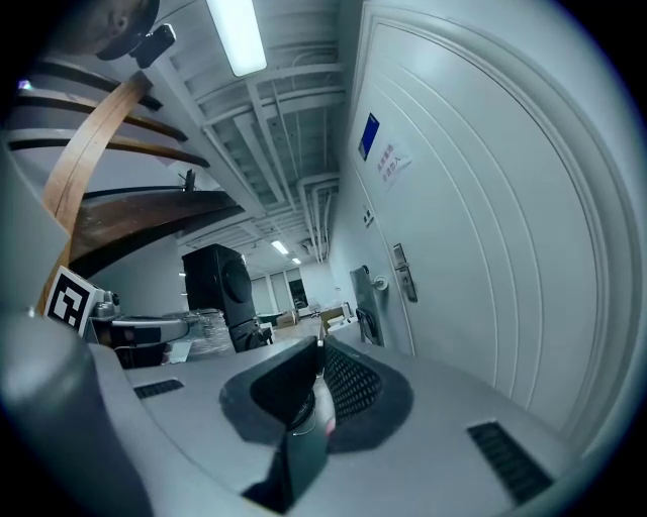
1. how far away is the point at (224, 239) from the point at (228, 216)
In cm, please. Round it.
118 cm
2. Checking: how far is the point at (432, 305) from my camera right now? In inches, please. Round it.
25 in
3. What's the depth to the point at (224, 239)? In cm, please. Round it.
293 cm
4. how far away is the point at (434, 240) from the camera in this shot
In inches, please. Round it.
21 in
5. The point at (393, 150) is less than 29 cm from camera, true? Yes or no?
No
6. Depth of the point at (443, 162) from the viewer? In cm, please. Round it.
38 cm
